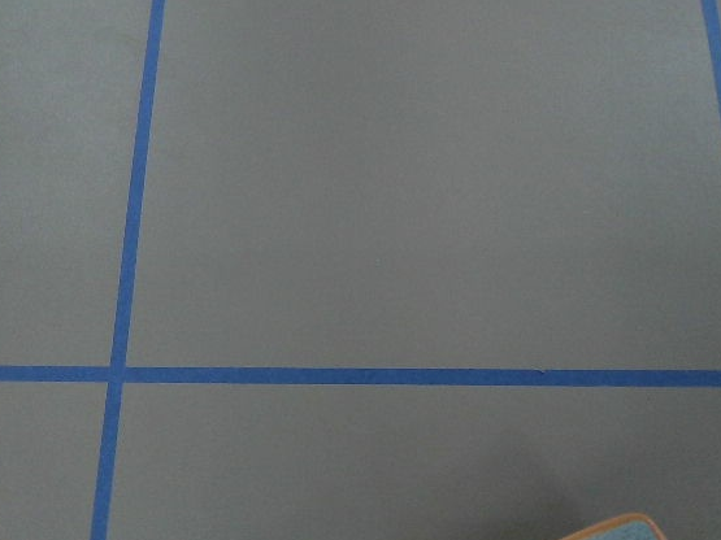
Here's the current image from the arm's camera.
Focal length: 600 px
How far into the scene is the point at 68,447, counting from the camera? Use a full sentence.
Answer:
In this image, the depth of the point at 68,447 is roughly 37.9 centimetres.
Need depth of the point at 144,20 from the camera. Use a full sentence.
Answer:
The camera sees the point at 144,20 at a depth of 45.2 centimetres.
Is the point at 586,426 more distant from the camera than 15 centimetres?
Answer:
Yes
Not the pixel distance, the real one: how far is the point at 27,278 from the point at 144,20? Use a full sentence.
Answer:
A straight line from the point at 27,278 to the point at 144,20 would be 20.9 centimetres long.
